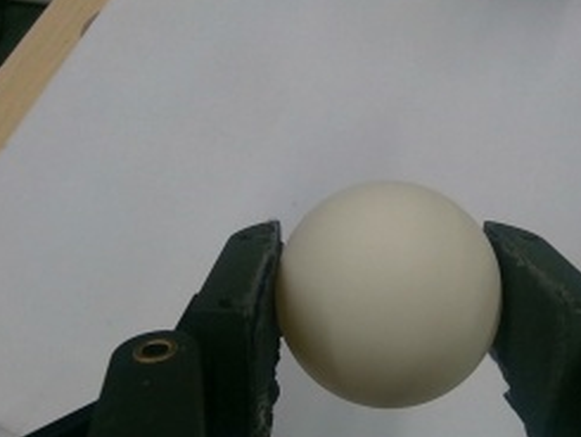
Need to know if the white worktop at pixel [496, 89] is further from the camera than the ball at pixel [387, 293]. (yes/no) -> yes
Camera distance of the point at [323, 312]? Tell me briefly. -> Somewhere near 8.5cm.
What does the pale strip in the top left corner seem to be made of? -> Wood
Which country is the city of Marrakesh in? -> Morocco
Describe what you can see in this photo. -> Two dark gripper jaws are on either side of a smooth, cream-coloured ball. Behind them is a plain white surface, with a strip of light wood in the top left corner.
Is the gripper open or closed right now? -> The gripper is closed around a ball, with its jaws held apart by it.
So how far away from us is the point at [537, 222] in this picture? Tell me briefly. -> It's 26.6cm away.
